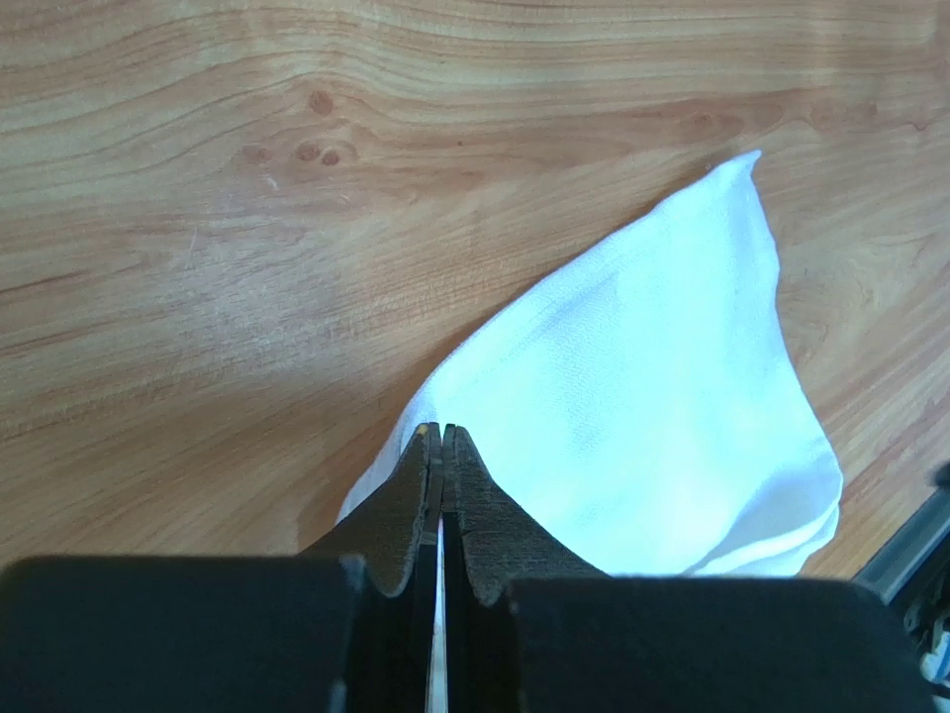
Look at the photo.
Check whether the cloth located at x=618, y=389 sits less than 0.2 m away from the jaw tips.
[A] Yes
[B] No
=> A
